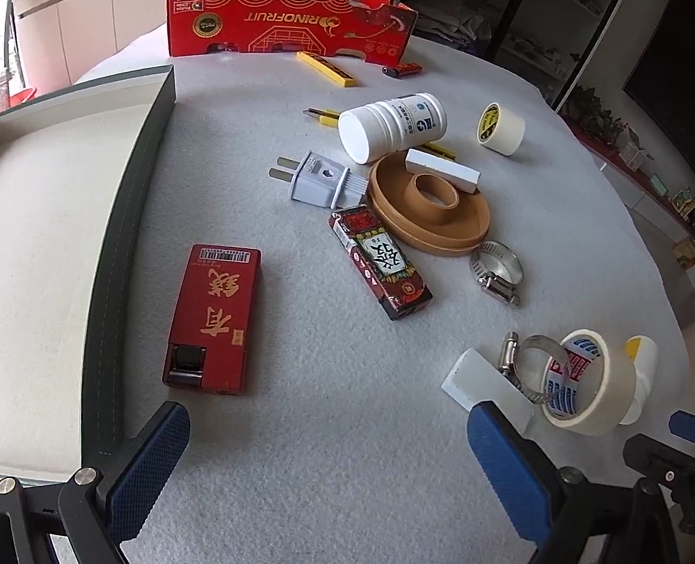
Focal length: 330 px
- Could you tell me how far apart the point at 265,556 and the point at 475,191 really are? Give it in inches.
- approximately 10 inches
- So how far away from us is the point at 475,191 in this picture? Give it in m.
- approximately 0.22 meters
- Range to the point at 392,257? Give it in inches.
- approximately 7 inches
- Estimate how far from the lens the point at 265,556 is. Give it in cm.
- approximately 9 centimeters
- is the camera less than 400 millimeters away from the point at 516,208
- yes
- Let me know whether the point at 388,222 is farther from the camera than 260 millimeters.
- no
